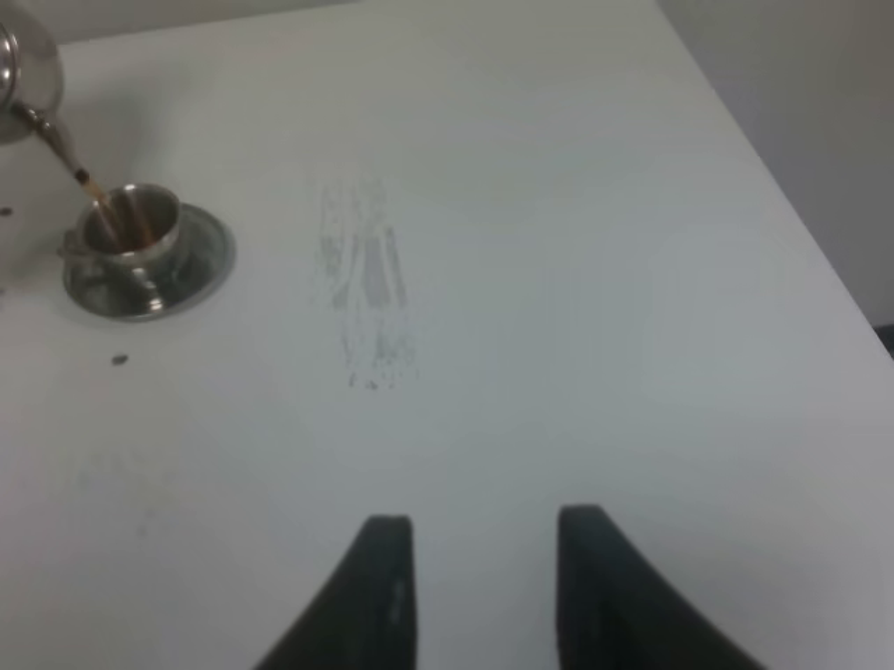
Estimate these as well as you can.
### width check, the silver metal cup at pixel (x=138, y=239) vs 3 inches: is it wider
No

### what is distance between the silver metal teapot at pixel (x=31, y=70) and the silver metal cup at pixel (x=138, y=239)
The actual distance between the silver metal teapot at pixel (x=31, y=70) and the silver metal cup at pixel (x=138, y=239) is close to 4.2 inches.

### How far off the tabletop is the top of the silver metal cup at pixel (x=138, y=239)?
Measured up from the tabletop, the highest point of the silver metal cup at pixel (x=138, y=239) is at 1.5 inches.

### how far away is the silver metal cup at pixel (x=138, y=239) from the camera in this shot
In this image, the depth of the silver metal cup at pixel (x=138, y=239) is roughly 18.8 inches.

